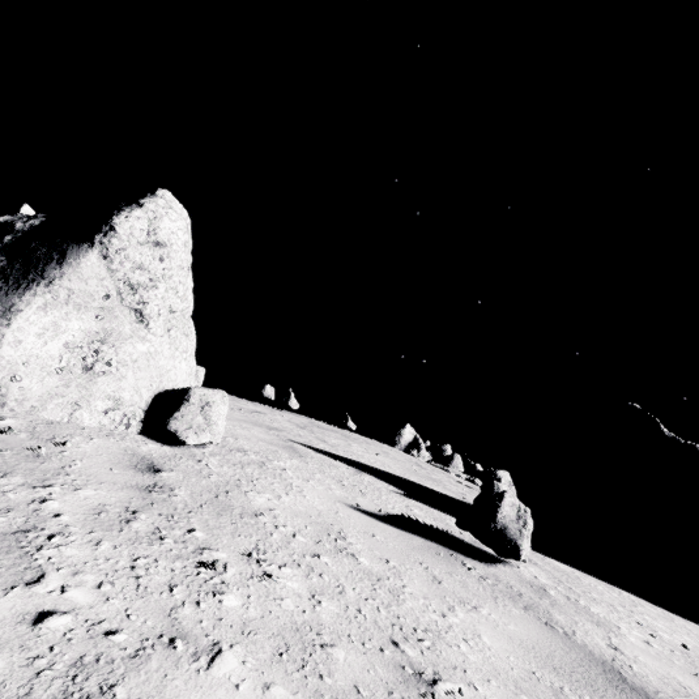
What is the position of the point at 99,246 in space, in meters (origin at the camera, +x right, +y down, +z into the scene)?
(-2.21, -0.91, 3.54)

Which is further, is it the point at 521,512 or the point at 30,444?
the point at 521,512

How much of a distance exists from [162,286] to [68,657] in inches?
133

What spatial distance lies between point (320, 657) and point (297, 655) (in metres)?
0.10

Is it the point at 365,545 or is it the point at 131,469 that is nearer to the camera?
the point at 131,469

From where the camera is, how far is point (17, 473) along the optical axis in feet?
6.93

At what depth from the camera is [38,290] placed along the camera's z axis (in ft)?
10.9

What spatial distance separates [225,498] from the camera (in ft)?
9.52

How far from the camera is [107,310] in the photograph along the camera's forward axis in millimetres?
3649

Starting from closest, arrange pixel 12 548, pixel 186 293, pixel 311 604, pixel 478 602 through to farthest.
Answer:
pixel 12 548 → pixel 311 604 → pixel 478 602 → pixel 186 293

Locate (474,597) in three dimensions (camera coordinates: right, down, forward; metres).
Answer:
(0.83, 1.68, 2.88)

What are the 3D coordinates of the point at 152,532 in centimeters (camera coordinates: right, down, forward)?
(-98, 91, 201)

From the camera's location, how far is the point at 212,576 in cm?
183

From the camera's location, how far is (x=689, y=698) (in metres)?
2.53

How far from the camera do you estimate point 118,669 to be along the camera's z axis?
1134 millimetres

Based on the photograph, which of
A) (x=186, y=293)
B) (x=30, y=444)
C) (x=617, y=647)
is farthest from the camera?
(x=186, y=293)

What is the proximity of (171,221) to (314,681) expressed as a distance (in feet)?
12.7

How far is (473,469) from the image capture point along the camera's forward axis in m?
33.8

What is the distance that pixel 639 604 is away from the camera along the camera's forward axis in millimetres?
4865

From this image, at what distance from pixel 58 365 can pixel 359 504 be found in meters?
3.05

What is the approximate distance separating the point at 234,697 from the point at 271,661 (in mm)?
239

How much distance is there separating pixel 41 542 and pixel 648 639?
14.2 ft

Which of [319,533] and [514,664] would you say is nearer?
[514,664]
